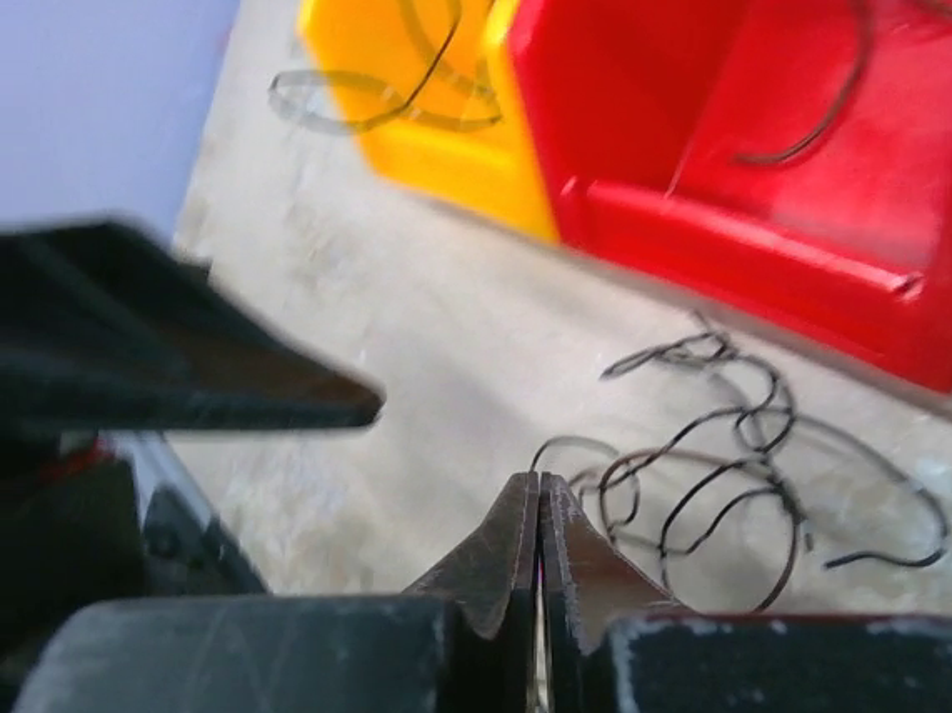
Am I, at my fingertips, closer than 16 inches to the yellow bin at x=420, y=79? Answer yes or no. Yes
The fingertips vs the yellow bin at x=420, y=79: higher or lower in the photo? Lower
